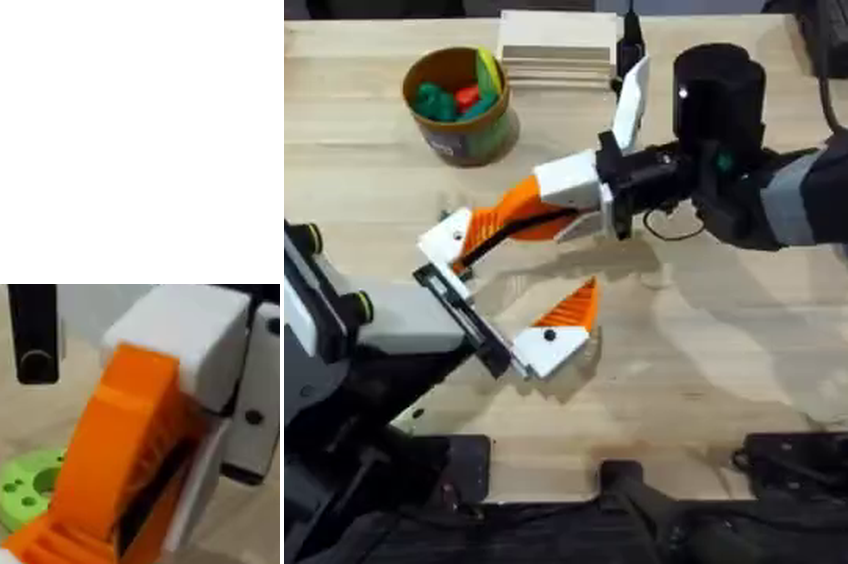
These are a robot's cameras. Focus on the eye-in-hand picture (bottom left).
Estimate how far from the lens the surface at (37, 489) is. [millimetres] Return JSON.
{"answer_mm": 422}
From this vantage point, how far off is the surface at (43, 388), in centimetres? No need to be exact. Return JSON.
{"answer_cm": 56}
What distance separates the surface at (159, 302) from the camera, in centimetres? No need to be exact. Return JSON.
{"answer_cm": 20}
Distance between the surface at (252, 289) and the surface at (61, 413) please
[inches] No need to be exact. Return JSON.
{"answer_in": 13}
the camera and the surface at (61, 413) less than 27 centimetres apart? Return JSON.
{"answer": false}
